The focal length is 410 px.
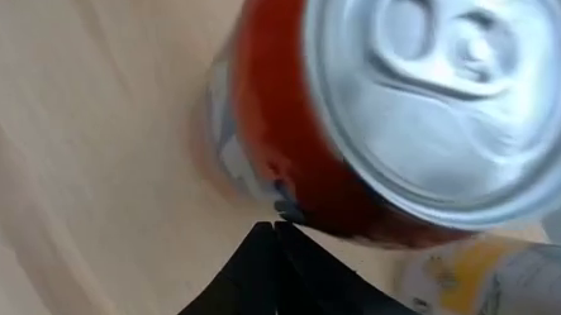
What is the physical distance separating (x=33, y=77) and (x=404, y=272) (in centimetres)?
17.8

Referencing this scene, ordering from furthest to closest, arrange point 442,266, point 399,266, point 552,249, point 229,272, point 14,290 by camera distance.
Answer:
point 14,290
point 399,266
point 442,266
point 552,249
point 229,272

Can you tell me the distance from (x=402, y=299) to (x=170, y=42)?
150mm

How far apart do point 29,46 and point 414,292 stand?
7.38 inches

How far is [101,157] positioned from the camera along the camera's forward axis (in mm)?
158

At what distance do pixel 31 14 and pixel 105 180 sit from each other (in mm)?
71

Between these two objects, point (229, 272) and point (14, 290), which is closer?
point (229, 272)

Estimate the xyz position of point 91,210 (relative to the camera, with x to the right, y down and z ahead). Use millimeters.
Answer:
(-75, 21, 156)

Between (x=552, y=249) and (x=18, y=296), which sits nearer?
(x=552, y=249)

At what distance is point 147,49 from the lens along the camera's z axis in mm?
164

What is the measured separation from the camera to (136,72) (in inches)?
6.41

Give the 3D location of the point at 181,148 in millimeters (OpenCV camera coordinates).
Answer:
(-41, -4, 167)

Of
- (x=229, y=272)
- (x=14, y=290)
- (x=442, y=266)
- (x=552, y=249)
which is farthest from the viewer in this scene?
(x=14, y=290)

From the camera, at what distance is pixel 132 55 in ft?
0.533

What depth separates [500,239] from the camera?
0.166 m

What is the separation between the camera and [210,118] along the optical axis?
171 mm

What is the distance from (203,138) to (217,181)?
0.019 metres

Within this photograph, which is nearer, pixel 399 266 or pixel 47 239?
pixel 399 266

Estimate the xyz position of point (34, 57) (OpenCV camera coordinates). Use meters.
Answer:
(-0.096, -0.039, 0.151)

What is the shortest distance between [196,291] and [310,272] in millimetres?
107

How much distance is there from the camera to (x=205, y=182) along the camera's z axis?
170 mm

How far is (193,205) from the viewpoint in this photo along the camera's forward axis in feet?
0.552

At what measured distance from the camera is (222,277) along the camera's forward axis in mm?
71
